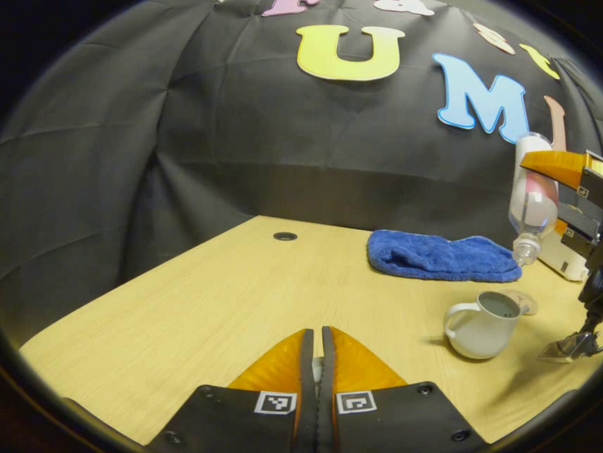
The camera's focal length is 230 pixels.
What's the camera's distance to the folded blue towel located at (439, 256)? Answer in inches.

Approximately 16.0 inches.

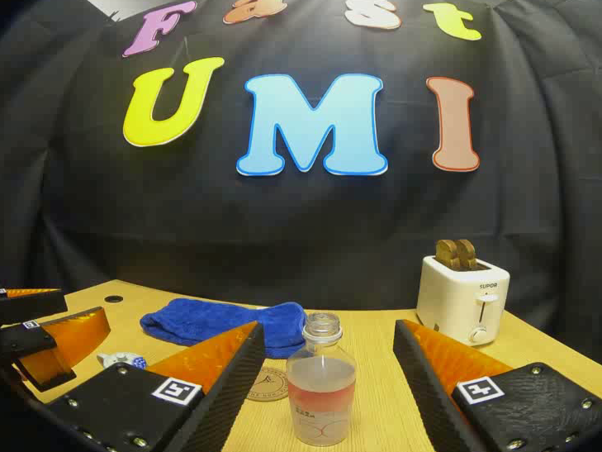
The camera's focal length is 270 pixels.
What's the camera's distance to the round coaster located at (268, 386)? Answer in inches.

Approximately 12.4 inches.

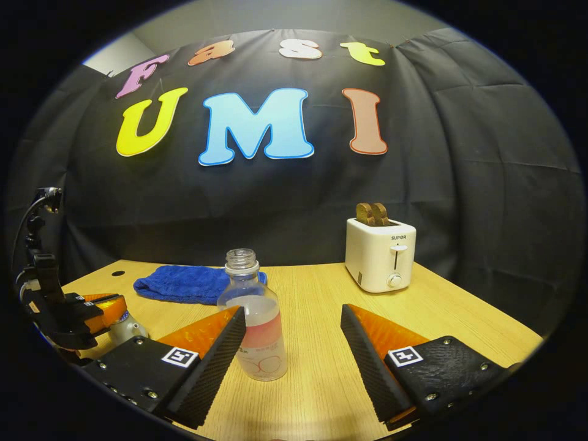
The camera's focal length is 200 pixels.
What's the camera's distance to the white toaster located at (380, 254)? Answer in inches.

Approximately 14.3 inches.

